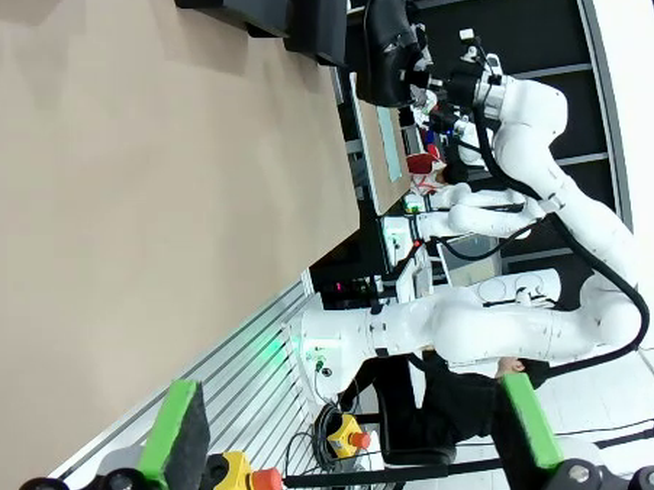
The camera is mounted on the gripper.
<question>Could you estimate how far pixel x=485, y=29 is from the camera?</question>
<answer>Close to 4.154 metres.</answer>
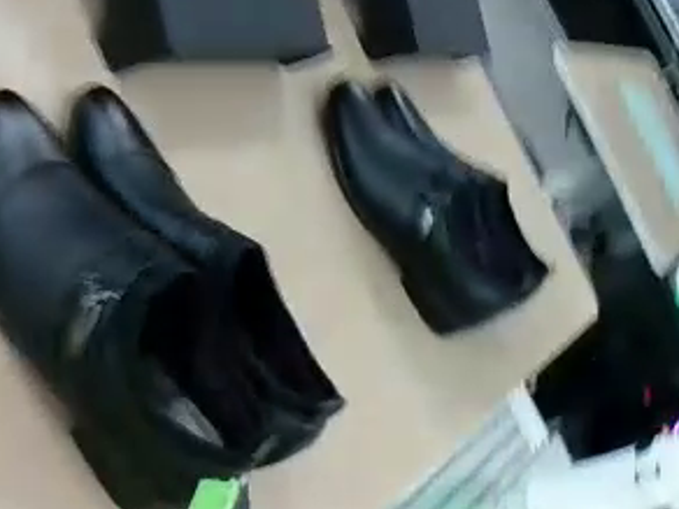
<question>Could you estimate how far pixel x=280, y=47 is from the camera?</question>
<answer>Close to 0.686 metres.</answer>
